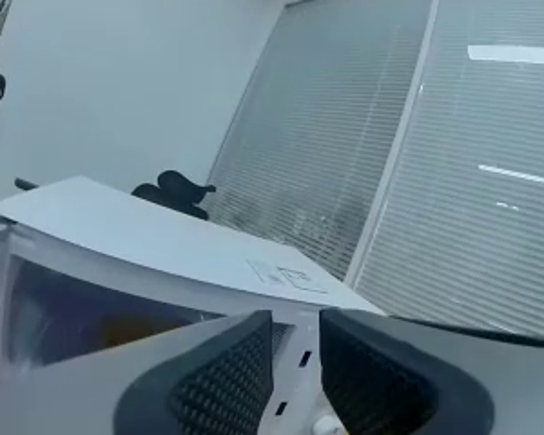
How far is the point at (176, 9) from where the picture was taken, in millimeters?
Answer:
1370 mm
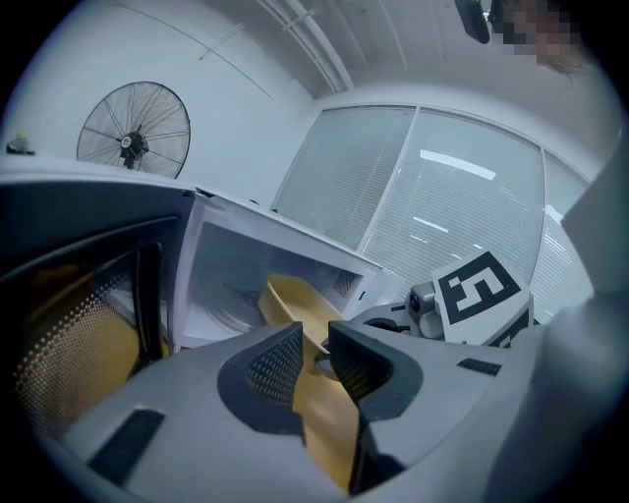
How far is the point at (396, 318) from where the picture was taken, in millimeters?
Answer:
134 mm
